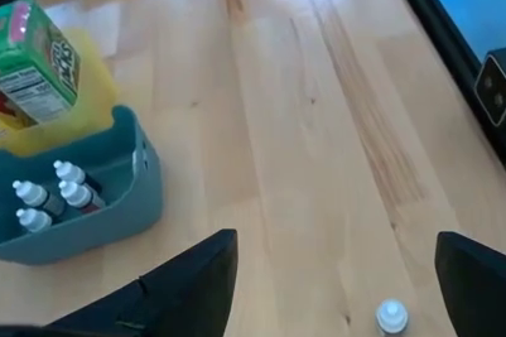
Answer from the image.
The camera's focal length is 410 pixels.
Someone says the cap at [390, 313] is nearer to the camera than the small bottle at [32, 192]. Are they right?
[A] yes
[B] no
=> [A]
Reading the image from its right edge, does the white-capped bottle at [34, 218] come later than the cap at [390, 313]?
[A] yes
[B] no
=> [A]
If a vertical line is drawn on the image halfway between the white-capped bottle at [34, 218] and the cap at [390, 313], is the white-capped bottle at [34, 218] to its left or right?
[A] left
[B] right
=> [A]
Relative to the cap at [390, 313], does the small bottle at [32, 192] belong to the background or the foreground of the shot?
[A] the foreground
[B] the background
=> [B]
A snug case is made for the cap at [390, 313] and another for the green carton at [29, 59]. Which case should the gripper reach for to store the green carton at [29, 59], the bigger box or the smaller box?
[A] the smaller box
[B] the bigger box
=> [B]
